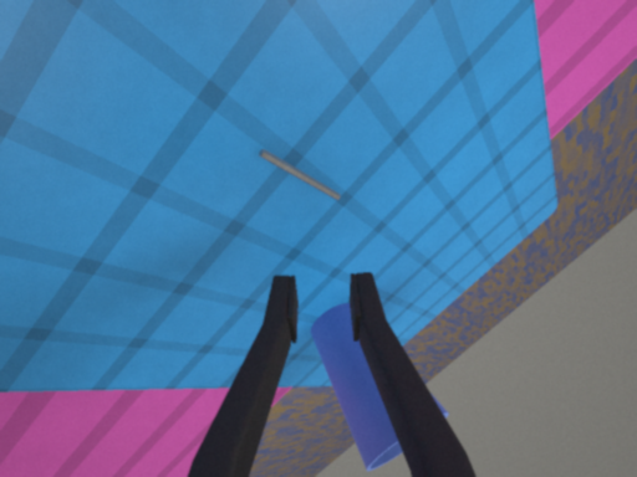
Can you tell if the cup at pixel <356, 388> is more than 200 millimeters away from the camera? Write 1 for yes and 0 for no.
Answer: 1
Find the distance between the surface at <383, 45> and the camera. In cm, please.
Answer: Around 15.4 centimeters.
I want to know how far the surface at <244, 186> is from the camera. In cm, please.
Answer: Around 16.8 centimeters.
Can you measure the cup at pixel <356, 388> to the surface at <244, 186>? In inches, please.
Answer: Around 6.7 inches.
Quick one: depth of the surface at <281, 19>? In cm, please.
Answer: Around 12.7 centimeters.
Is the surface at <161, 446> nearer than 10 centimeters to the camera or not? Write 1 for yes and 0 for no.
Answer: 0
